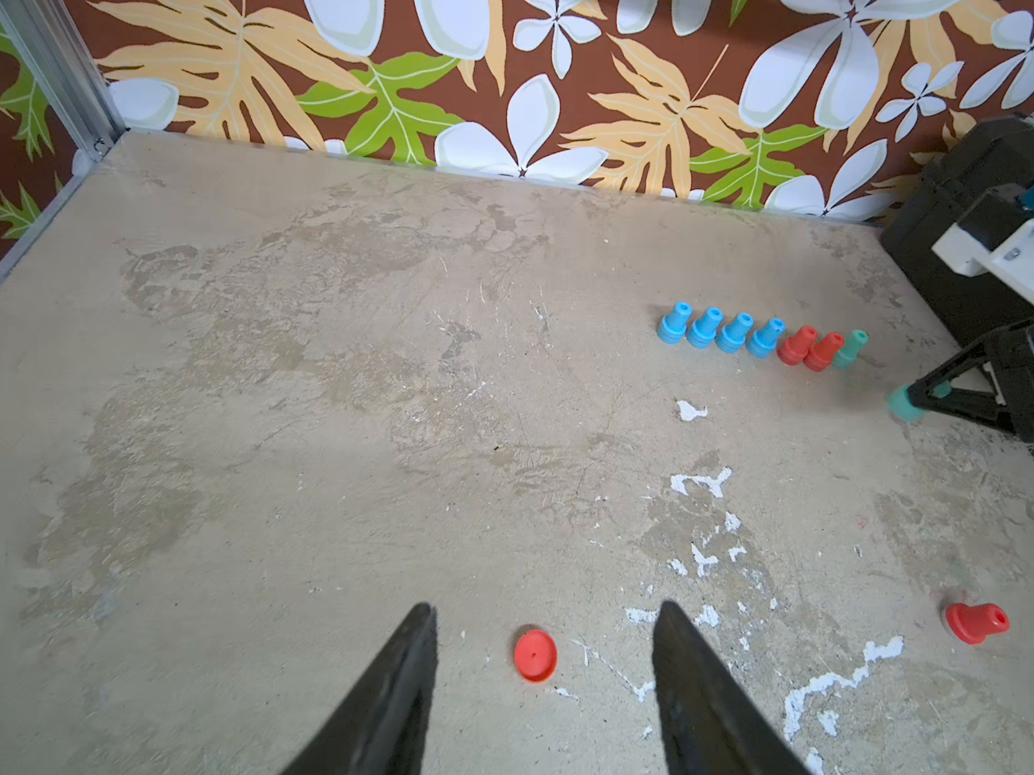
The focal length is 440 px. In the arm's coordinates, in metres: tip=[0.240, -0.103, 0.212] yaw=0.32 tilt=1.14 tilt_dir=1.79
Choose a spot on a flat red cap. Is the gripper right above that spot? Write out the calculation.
Flat red cap: at (534, 655)
Spot straight below the gripper: (476, 697)
Gap right in the picture: about 0.034 m
Gap up in the picture: about 0.019 m
Picture right, in the arm's axes = (cos(yaw), sin(yaw)) = (cos(0.32), sin(0.32)) = (0.949, 0.315)
Picture up, in the arm's axes = (-sin(yaw), cos(yaw)) = (-0.315, 0.949)
Move = gap right * picture right + gap up * picture up = 0.034 * (0.949, 0.315) + 0.019 * (-0.315, 0.949) = (0.026, 0.029) m
Goal = tip + move = (0.240, -0.103) + (0.026, 0.029) = (0.266, -0.074) m
Length of the move = sqrt(0.026^2 + 0.029^2) = 0.039 m
Lined up (within 0.02 m)? 0.039 >= 0.02, so no
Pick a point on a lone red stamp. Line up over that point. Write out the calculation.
Lone red stamp: at (974, 620)
Spot straight below the gripper: (476, 697)
Gap right in the picture: about 0.361 m
Gap up in the picture: about 0.045 m
Picture right, in the arm's axes = (cos(yaw), sin(yaw)) = (cos(0.32), sin(0.32)) = (0.949, 0.315)
Picture up, in the arm's axes = (-sin(yaw), cos(yaw)) = (-0.315, 0.949)
Move = gap right * picture right + gap up * picture up = 0.361 * (0.949, 0.315) + 0.045 * (-0.315, 0.949) = (0.328, 0.156) m
Goal = tip + move = (0.240, -0.103) + (0.328, 0.156) = (0.568, 0.053) m
Length of the move = sqrt(0.328^2 + 0.156^2) = 0.363 m
Lined up before moving (within 0.02 m)? 0.363 >= 0.02, so no
